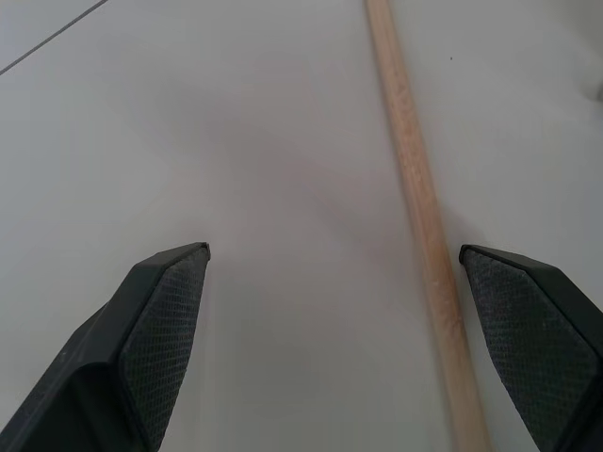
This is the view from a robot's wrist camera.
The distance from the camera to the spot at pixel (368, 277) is 10.3 centimeters.
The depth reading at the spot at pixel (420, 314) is 10.0 centimeters.
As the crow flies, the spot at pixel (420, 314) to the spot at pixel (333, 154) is 5.2 centimeters.
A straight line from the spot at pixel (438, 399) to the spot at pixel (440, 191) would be 5.7 centimeters long.
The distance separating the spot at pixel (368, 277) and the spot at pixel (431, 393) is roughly 3.4 centimeters.
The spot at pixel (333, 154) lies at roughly 11.3 centimeters from the camera.
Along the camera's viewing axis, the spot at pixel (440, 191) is 10.7 centimeters out.
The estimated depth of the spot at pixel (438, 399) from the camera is 9.5 centimeters.
